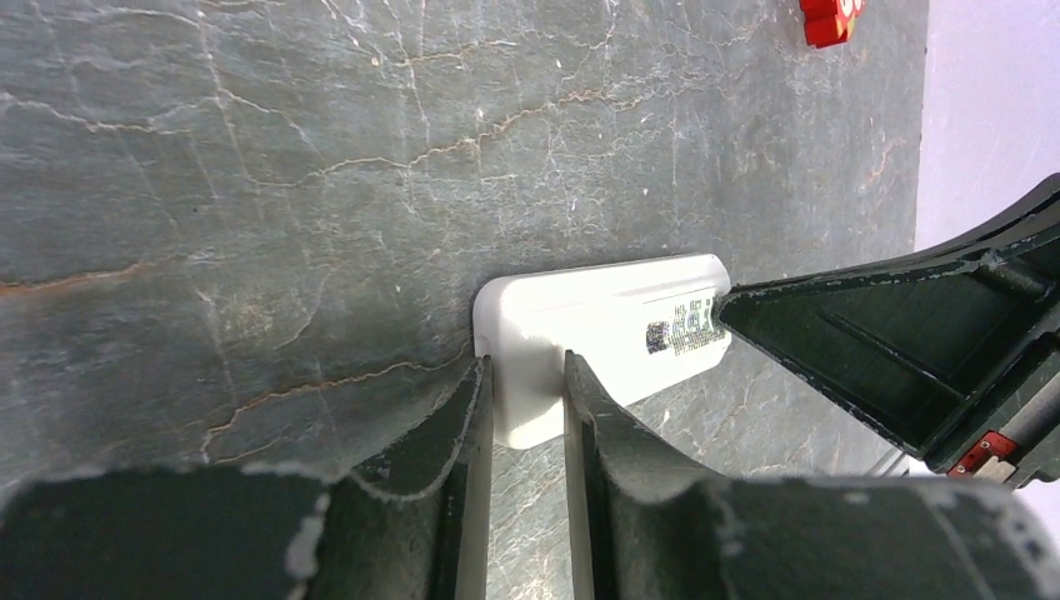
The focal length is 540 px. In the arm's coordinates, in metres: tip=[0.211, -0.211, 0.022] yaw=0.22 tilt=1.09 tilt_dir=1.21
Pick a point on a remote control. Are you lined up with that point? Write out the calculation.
Remote control: pixel (600, 328)
Spot straight below the gripper: (530, 371)
Error right in the image ≈ 0.026 m
Error up in the image ≈ 0.011 m
Image right, in the arm's axes = (cos(yaw), sin(yaw)) = (cos(0.22), sin(0.22)) = (0.976, 0.218)
Image up, in the arm's axes = (-sin(yaw), cos(yaw)) = (-0.218, 0.976)
Move = error right × image right + error up × image up = 0.026 × (0.976, 0.218) + 0.011 × (-0.218, 0.976) = (0.023, 0.016) m
Target = tip + move = (0.211, -0.211) + (0.023, 0.016) = (0.234, -0.195) m
Length of the move = √(0.023² + 0.016²) = 0.028 m
Lined up (within 0.02 m)? 0.028 ≥ 0.02, so no
